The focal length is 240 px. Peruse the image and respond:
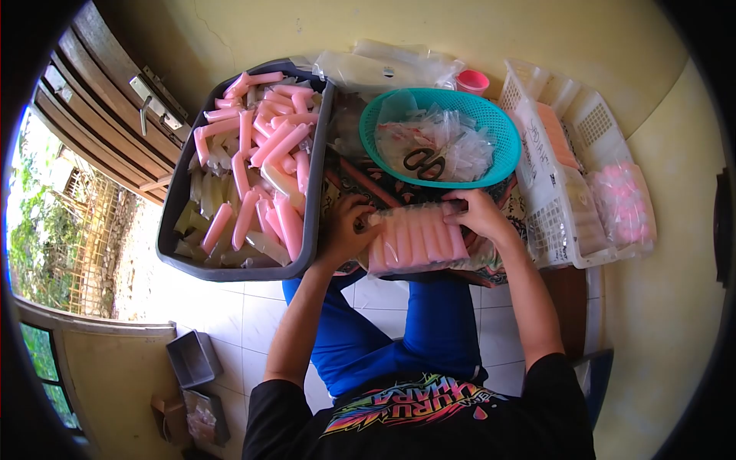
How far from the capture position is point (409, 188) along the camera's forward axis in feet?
1.58

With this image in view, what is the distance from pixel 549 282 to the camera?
69.1 centimetres

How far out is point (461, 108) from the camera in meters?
0.46

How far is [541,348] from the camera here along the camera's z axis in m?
0.28

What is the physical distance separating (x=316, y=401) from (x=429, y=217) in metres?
1.13

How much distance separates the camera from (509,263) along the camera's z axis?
350mm

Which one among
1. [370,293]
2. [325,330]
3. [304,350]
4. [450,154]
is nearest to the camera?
[304,350]

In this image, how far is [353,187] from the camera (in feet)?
1.61

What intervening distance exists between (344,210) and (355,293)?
762mm

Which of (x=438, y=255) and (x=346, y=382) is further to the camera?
(x=346, y=382)

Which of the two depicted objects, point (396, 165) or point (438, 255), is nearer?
point (438, 255)

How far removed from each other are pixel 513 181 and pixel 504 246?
0.696 feet

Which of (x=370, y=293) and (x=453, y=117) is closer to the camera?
(x=453, y=117)

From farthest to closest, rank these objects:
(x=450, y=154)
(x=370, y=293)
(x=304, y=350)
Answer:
(x=370, y=293), (x=450, y=154), (x=304, y=350)

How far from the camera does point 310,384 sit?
108.8 cm

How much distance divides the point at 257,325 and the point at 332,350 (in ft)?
3.00

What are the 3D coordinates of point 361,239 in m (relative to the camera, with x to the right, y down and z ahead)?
(-0.018, 0.022, 0.412)

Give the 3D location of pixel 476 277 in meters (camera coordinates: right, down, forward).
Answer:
(0.236, 0.113, 0.493)

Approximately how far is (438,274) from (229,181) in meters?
0.51

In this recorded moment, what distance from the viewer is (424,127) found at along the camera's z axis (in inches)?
18.24

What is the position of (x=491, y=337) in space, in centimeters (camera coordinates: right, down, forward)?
(60.9, 56.0, 100.6)

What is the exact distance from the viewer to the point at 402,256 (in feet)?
1.38

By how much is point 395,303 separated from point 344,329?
0.56 m
